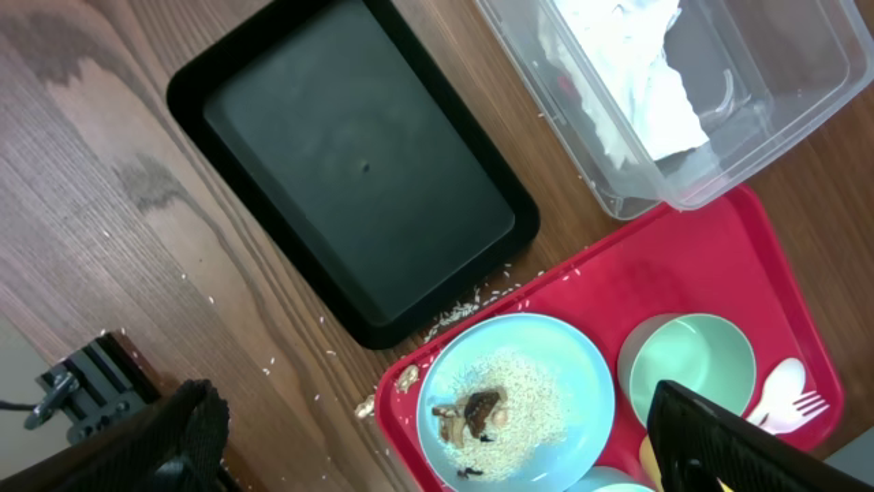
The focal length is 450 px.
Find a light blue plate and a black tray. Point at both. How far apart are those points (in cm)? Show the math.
Light blue plate: pixel (533, 334), depth ~ 41.6 cm
Black tray: pixel (322, 115), depth ~ 38.9 cm
Offset across the image ~ 27.4 cm
Depth offset = 41.6 - 38.9 = 2.7 cm
Total distance = sqrt(offset across the image**2 + depth offset**2) = sqrt(27.4**2 + 2.7**2) = 27.5 cm
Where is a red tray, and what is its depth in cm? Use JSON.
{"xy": [690, 261], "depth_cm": 43.2}
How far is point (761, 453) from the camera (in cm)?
6.3
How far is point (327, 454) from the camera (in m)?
0.418
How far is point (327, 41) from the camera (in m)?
0.383
